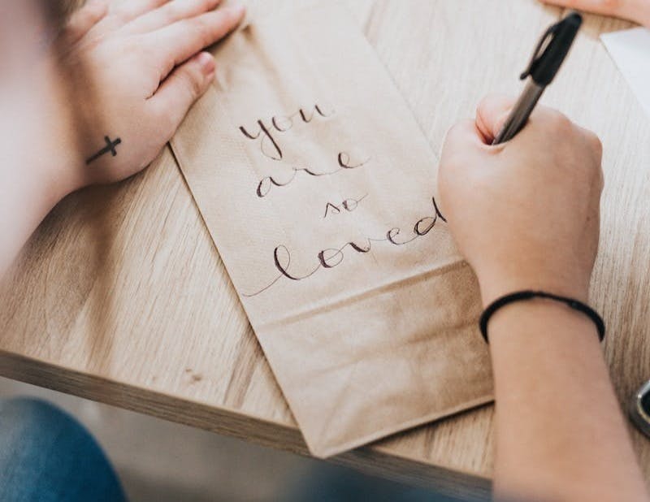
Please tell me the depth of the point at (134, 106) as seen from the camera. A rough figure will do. 0.63 m
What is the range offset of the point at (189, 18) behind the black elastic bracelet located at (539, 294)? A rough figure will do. 0.14 m
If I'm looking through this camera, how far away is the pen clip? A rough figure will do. 0.53 m
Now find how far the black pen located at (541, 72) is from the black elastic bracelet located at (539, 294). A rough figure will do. 0.11 m
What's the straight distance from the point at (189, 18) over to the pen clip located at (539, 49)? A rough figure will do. 0.25 m
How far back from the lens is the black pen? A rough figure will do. 0.52 m
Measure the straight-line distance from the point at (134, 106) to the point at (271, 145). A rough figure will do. 0.09 m
